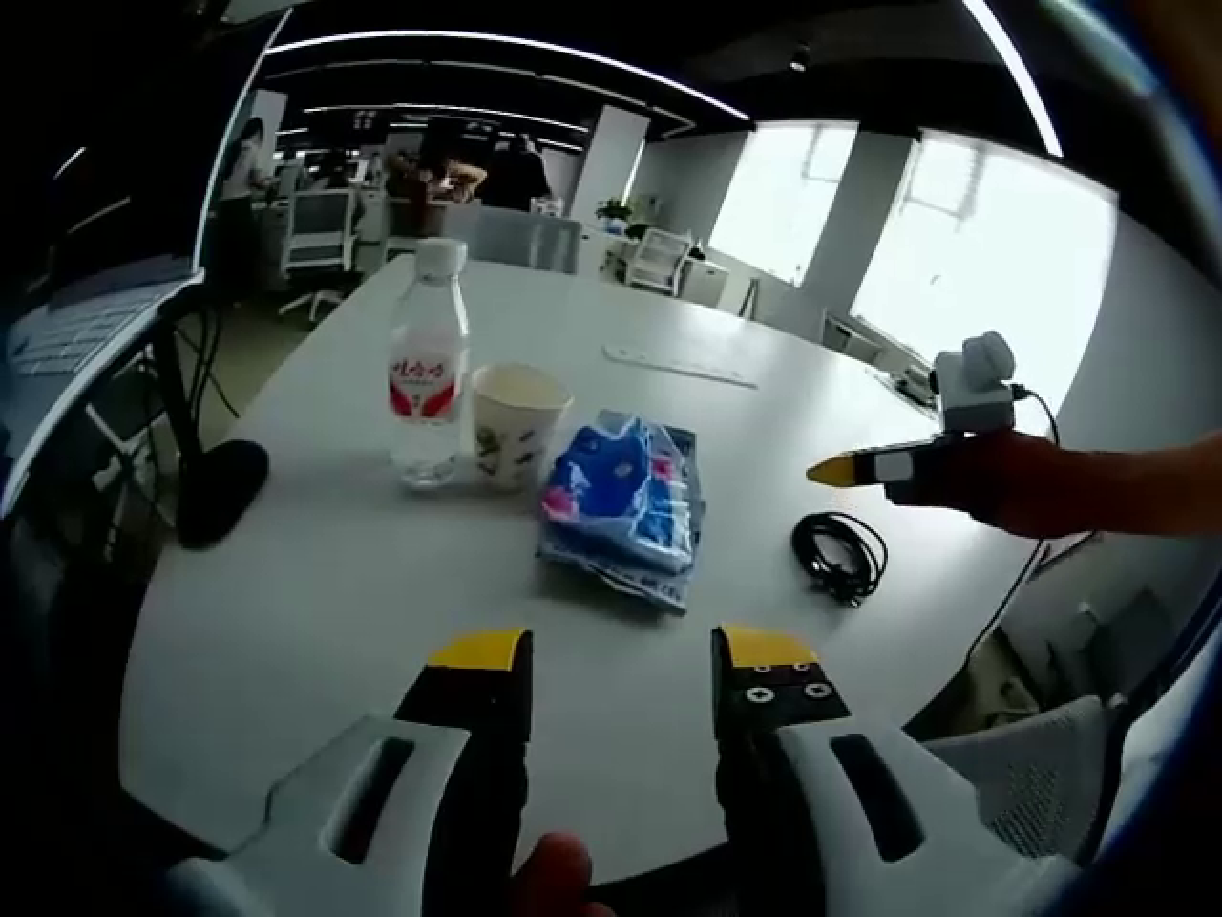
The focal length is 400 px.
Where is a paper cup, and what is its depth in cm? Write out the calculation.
Pixel: (510, 457)
Edge pixels: (481, 472), (532, 368)
Span in the image = √((532 - 481)² + (472 - 368)²) = 116 px
Actual span ≈ 8.9 cm
Distance = focal length · actual span / span in the image = 400 · 8.9 / 116 = 30.7 cm
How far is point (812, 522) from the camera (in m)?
0.375
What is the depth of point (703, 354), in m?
0.756
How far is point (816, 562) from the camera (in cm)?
31.6
